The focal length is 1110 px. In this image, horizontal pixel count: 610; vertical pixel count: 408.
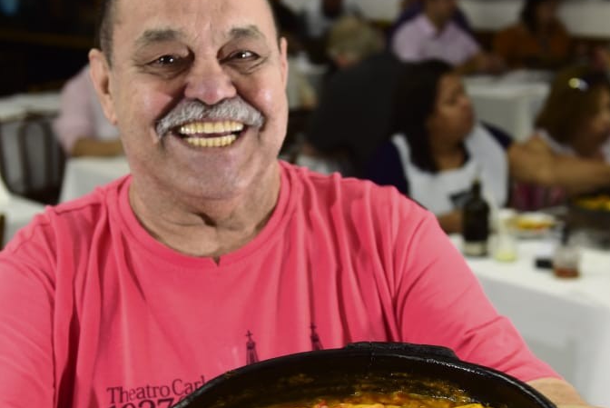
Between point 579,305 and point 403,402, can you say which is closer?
point 403,402

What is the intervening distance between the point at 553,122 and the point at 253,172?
314 centimetres

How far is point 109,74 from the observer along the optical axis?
1446 millimetres

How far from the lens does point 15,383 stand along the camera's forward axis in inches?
50.5

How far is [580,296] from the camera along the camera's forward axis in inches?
123

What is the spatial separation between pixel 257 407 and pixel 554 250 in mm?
2443

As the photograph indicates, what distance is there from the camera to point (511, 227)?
3.79 m

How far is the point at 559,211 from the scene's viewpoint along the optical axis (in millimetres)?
4141

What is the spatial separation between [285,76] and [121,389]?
454 millimetres

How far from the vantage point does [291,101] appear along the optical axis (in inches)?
262

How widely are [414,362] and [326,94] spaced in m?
3.60

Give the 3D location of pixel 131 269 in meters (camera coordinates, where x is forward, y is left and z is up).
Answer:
(1.41, 0.22, -0.08)

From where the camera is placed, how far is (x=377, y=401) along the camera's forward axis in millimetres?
1180

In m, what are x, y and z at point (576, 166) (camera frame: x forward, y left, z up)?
(4.23, -1.04, 0.14)

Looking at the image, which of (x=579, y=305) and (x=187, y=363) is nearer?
(x=187, y=363)

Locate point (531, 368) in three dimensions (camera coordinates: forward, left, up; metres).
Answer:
(1.32, -0.27, -0.20)

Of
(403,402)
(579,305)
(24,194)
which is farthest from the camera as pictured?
(24,194)

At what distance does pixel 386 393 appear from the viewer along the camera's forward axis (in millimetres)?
1186

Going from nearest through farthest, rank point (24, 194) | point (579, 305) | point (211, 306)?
point (211, 306)
point (579, 305)
point (24, 194)

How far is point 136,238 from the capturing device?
142 centimetres

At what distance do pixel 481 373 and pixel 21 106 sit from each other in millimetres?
6054

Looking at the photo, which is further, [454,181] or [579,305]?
[454,181]

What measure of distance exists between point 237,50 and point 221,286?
0.29 meters
